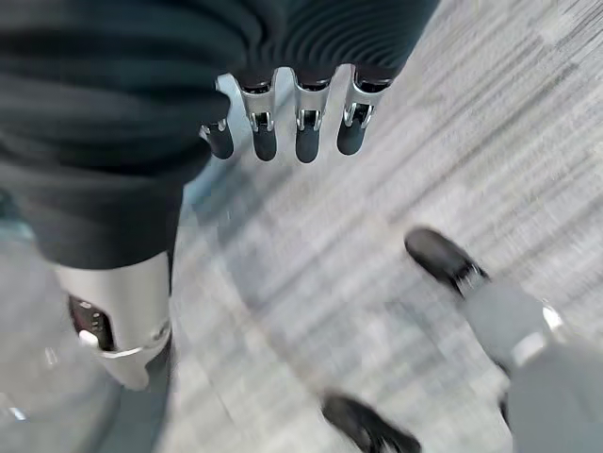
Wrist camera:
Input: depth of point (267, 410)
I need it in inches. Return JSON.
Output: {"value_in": 25.3}
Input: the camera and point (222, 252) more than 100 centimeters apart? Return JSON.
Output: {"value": false}
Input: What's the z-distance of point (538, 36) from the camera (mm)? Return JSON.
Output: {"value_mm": 498}
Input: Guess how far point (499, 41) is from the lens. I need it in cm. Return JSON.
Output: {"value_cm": 51.7}
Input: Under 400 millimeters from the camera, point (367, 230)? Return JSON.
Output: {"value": false}
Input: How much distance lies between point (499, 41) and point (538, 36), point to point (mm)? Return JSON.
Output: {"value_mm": 59}
